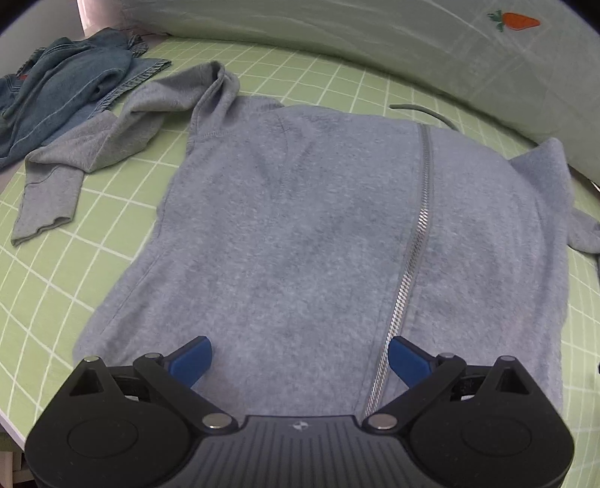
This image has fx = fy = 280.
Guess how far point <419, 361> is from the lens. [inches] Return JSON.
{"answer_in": 4.1}
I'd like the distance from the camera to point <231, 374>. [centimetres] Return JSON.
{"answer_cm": 14.9}
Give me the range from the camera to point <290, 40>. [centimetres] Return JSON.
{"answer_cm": 34.8}
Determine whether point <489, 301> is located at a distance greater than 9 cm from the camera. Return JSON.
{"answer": true}
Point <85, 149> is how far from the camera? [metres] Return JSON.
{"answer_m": 0.210}
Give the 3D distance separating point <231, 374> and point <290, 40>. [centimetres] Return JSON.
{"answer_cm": 48.5}
